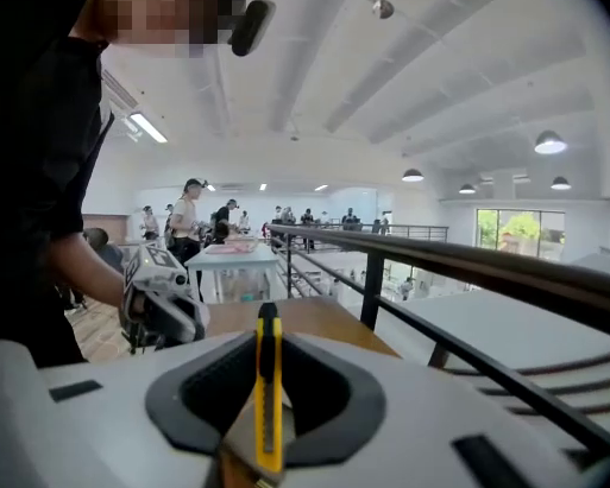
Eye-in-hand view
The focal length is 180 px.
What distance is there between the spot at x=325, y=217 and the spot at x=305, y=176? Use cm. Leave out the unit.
191

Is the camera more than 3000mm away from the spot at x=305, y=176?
Yes.

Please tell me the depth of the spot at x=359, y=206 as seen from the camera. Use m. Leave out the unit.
6.78

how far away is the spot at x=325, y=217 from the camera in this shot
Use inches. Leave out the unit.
262

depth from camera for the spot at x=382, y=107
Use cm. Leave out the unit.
378

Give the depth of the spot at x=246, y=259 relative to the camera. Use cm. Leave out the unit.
160

